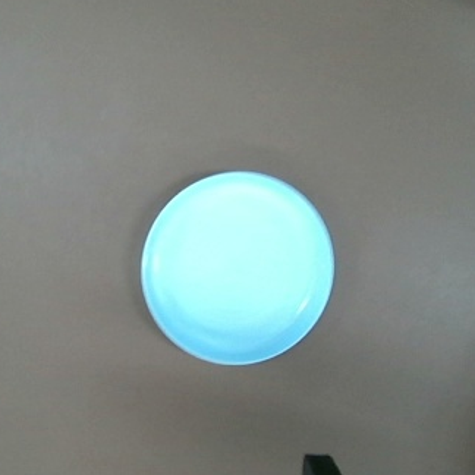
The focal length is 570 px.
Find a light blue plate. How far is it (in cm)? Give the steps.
Location: (236, 266)
Edge pixels: (141, 268), (333, 268)
Size in the image = 333 - 141 = 192 px
True size ≈ 18.7 cm
Distance from the camera = focal length × true size / size in the image = 570 × 18.7 / 192 = 55.5 cm
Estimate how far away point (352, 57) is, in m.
0.557
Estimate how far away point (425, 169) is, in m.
0.569
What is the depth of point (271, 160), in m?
0.561
